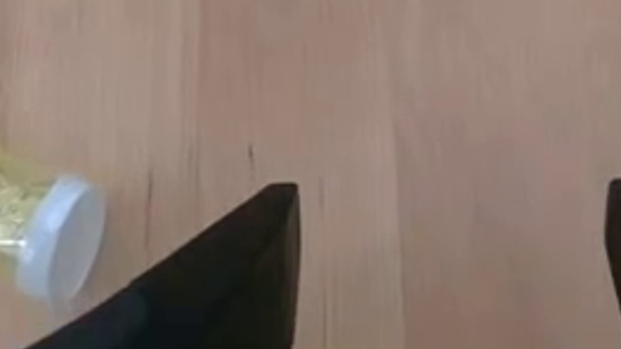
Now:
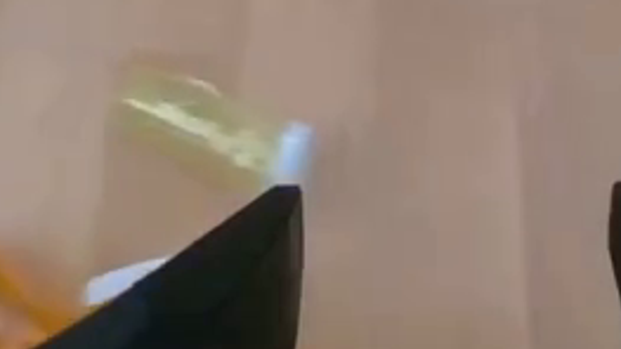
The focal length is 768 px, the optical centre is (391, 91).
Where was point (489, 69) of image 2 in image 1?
[355, 85]
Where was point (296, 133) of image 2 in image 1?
[61, 196]
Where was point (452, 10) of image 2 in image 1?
[304, 1]
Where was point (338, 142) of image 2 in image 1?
[143, 197]
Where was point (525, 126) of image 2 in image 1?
[404, 166]
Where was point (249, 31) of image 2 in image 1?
[21, 39]
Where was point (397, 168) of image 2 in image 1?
hidden
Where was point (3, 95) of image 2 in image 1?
out of view
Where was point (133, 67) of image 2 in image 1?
out of view
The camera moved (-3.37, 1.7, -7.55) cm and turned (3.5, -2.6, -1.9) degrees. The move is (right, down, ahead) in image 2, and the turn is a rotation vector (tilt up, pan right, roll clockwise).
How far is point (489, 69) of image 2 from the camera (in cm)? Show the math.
Match in image 1: (355, 85)
Lens distortion: small
With the camera's turn undone = (355, 85) rotated by (-3.5, 2.6, 1.9) degrees = (389, 131)
Disparity in x = 389 - 489 = -100 px
Pixels from centre = 389 - 391 = -2 px
Depth = (focal length * move right - pixels from centre * move ahead) / disparity = (768 * (-3.37) - (-2) * (-7.55)) / (-100) = (-2588.16 - 15.1) / (-100) = -2603.26 / (-100) = 26.0 cm
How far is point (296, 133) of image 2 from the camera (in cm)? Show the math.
Match in image 1: (61, 196)
Lens distortion: small
With the camera's turn undone = (61, 196) rotated by (-3.5, 2.6, 1.9) degrees = (95, 231)
Disparity in x = 95 - 296 = -201 px
Pixels from centre = 95 - 391 = -296 px
Depth = (focal length * move right - pixels from centre * move ahead) / disparity = (768 * (-3.37) - (-296) * (-7.55)) / (-201) = (-2588.16 - 2234.8) / (-201) = -4822.96 / (-201) = 24.0 cm
